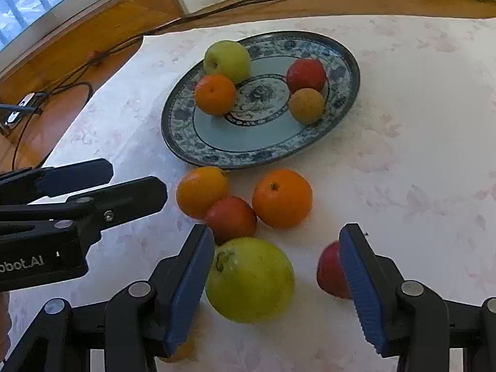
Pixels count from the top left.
Q1. To get the blue patterned plate at (199, 137) to the large green apple at (249, 280), which way does it have to go in the frame: down or up?
A1. down

Q2. For a robot that picked up the orange at (201, 190), which way would it carry it to reach the small red apple at (330, 270), left or right in the frame?
A2. right

Q3. Judging by the photo, is the orange at (201, 190) more to the left or more to the right than the red fruit at (306, 74)?
A3. left

Q4. The large green apple at (249, 280) is the goal: which vertical direction on screen gets the orange at (201, 190) there?
A4. down

Q5. Horizontal position check: is the small brown fruit at (306, 106) right or left of the orange at (201, 190) in the image?
A5. right

